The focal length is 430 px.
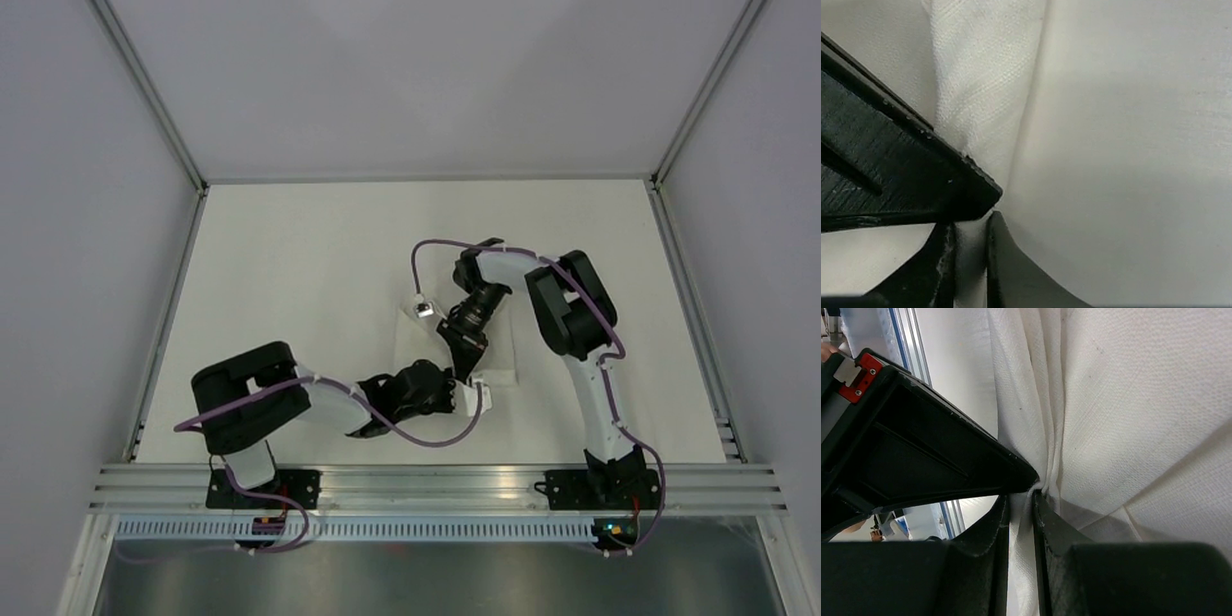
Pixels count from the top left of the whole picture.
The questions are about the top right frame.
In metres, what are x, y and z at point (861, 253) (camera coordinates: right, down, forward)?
(-0.072, 0.043, 0.177)

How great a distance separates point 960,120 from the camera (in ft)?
0.46

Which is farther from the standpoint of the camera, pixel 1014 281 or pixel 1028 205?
pixel 1028 205

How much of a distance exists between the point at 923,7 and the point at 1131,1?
0.08 meters

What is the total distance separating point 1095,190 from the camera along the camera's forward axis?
139 mm

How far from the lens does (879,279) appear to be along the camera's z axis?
0.17 m

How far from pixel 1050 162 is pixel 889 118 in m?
0.06

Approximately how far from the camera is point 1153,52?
0.14 m

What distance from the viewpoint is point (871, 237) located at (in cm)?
17.5

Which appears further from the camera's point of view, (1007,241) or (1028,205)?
(1028,205)

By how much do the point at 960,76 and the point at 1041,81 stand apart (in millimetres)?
28

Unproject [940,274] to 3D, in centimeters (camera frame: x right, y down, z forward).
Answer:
(-1.9, 2.6, 9.2)

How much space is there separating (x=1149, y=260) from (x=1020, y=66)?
2.87 inches

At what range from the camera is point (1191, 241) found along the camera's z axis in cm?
12.8

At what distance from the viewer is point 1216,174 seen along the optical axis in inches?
4.97

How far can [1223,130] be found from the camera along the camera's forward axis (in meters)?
0.13

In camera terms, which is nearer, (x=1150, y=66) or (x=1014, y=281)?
(x=1014, y=281)
